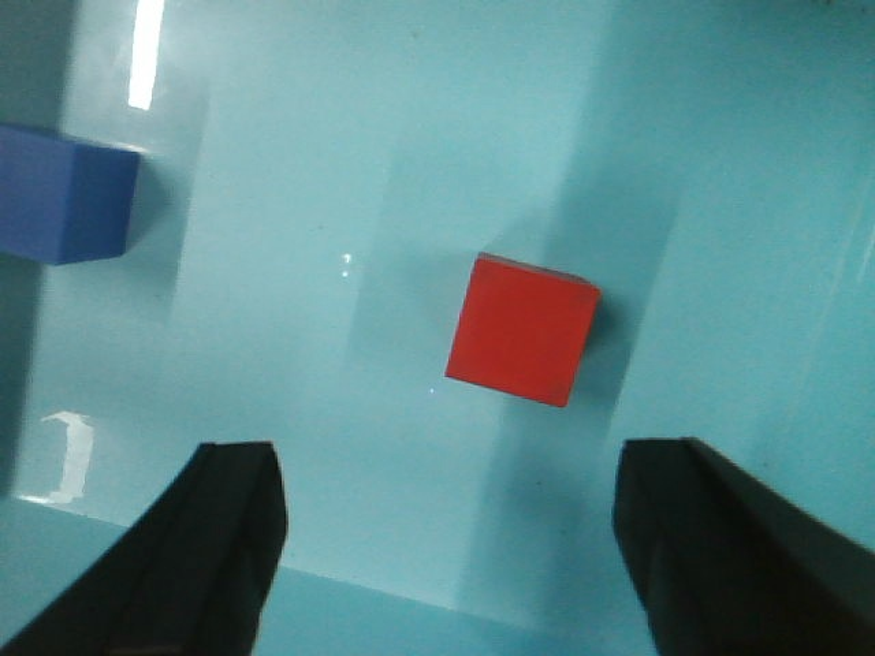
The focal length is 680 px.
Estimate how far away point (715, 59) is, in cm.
21.2
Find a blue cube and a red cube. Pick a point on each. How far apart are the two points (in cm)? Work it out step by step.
Blue cube: at (62, 192), depth ≈ 19.6 cm
Red cube: at (522, 332), depth ≈ 18.6 cm
Offset across the image ≈ 13.7 cm
Depth offset = 19.6 − 18.6 = 1.0 cm
Total distance = √(offset across the image² + depth offset²) = √(13.7² + 1.0²) = 13.7 cm
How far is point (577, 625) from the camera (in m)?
0.234
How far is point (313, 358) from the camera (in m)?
0.232
